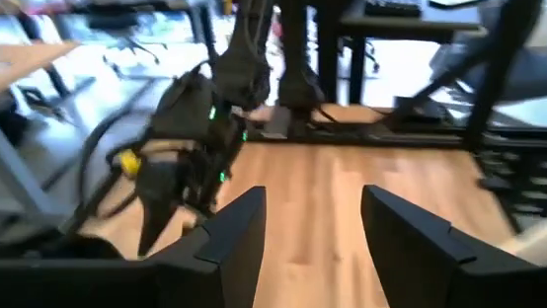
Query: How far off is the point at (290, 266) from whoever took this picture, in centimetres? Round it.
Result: 49 centimetres
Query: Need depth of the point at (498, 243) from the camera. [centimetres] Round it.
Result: 50 centimetres
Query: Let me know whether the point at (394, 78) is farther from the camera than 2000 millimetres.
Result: yes
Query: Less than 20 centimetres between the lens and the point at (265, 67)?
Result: no
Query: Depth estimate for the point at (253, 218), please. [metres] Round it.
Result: 0.08 metres
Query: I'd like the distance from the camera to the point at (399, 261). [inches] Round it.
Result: 3 inches
